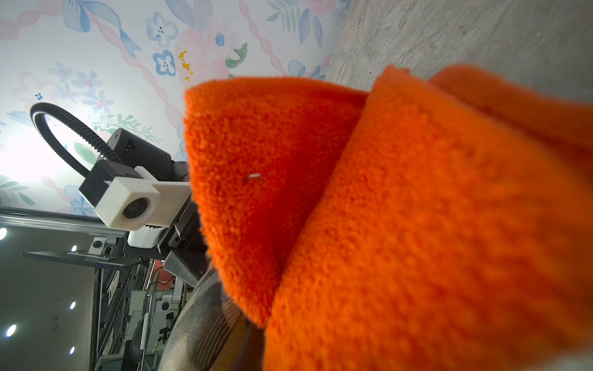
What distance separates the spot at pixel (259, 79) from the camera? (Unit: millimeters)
66 millimeters.
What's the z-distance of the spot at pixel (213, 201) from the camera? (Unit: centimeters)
6 centimeters.
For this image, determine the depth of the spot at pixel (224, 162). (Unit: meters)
0.06 meters.
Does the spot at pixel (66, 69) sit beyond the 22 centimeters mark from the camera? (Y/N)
Y.
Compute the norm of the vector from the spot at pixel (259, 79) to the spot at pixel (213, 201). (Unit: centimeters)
4 centimeters.
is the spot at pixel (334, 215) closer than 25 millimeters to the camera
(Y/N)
N.
